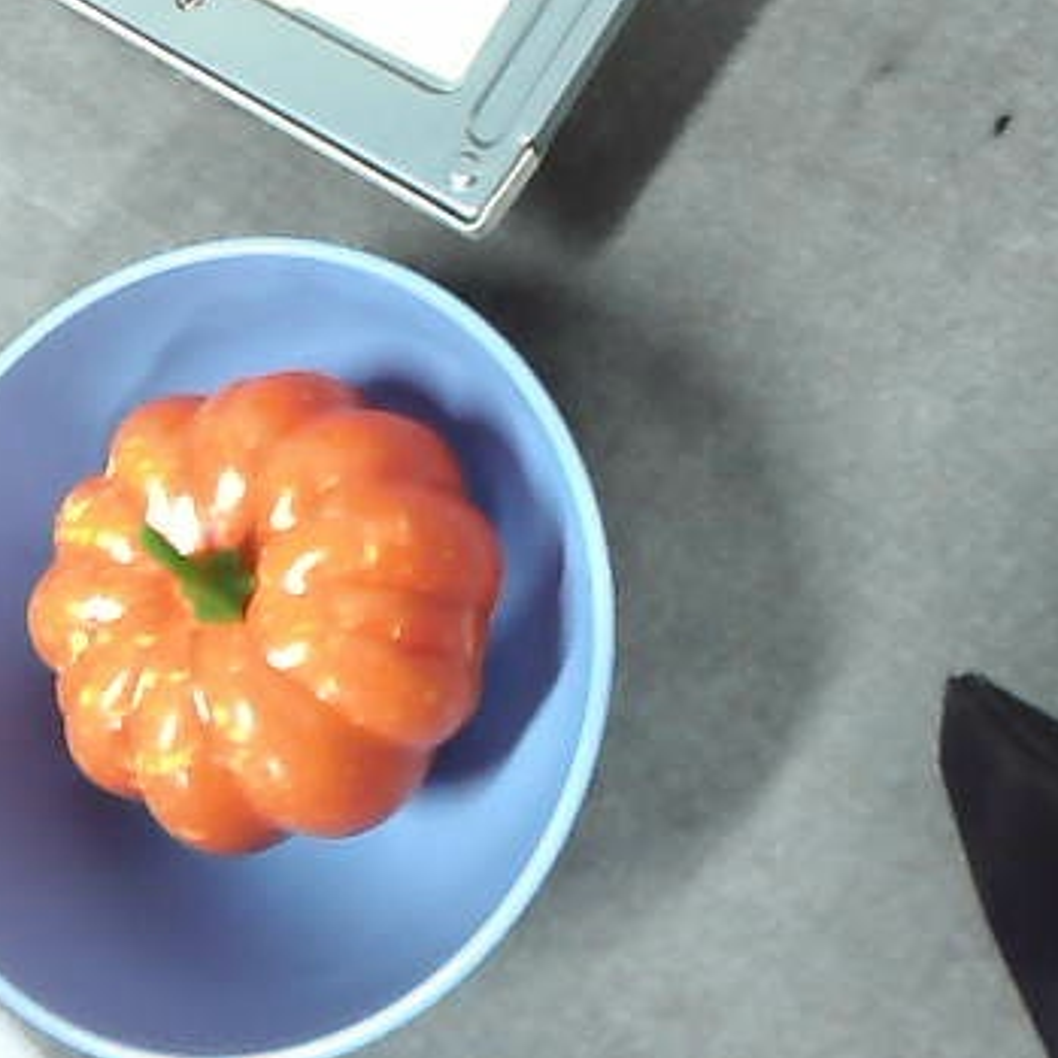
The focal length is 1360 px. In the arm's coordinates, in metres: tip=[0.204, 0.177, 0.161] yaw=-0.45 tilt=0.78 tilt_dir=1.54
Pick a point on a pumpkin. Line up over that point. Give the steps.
Pumpkin: at (271, 610)
Where the gripper would land: (724, 792)
Gap right in the image ≈ -0.059 m
Gap up in the image ≈ 0.025 m
Image right, in the arm's axes = (cos(yaw), sin(yaw)) = (cos(-0.45), sin(-0.45)) = (0.900, -0.435)
Image up, in the arm's axes = (-sin(yaw), cos(yaw)) = (0.435, 0.900)
Move = gap right * image right + gap up * image up = -0.059 * (0.900, -0.435) + 0.025 * (0.435, 0.900) = (-0.042, 0.048) m
Goal = tip + move = (0.204, 0.177) + (-0.042, 0.048) = (0.162, 0.225) m
Length of the move = sqrt((-0.042)^2 + 0.048^2) = 0.064 m
Lined up to begin with (within 0.02 m)? 0.064 >= 0.02, so no
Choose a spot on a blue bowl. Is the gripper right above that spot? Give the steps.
Blue bowl: at (198, 944)
Where the gripper would land: (724, 792)
Gap right in the image ≈ -0.088 m
Gap up in the image ≈ -0.026 m
Image right, in the arm's axes = (cos(yaw), sin(yaw)) = (cos(-0.45), sin(-0.45)) = (0.900, -0.435)
Image up, in the arm's axes = (-sin(yaw), cos(yaw)) = (0.435, 0.900)
Move = gap right * image right + gap up * image up = -0.088 * (0.900, -0.435) + (-0.026) * (0.435, 0.900) = (-0.091, 0.015) m
Goal = tip + move = (0.204, 0.177) + (-0.091, 0.015) = (0.113, 0.192) m
Length of the move = sqrt((-0.091)^2 + 0.015^2) = 0.092 m
Lined up (within 0.02 m)? 0.092 >= 0.02, so no
